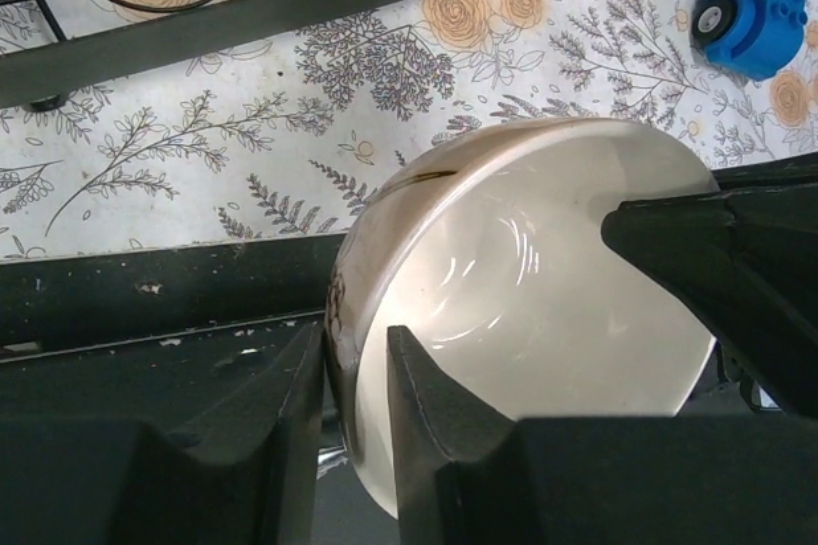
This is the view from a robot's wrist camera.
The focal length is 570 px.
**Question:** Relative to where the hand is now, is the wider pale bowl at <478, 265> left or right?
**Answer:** right

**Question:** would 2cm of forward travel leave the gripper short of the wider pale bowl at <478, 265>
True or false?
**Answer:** True.

